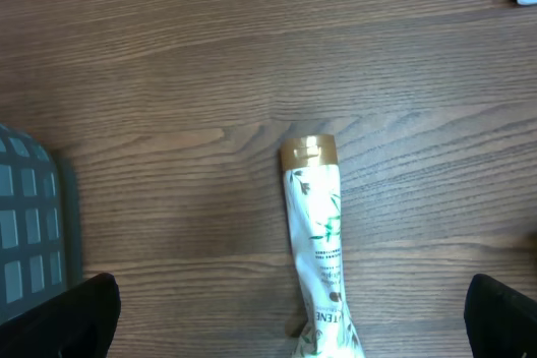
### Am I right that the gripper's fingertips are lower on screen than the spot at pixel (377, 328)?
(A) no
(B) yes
A

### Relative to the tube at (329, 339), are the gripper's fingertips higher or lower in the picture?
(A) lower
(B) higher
B

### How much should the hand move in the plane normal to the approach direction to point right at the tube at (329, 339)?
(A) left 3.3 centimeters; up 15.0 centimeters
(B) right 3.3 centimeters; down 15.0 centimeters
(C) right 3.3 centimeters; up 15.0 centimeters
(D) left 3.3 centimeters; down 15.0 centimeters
B

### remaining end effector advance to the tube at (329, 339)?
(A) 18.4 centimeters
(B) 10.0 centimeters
B

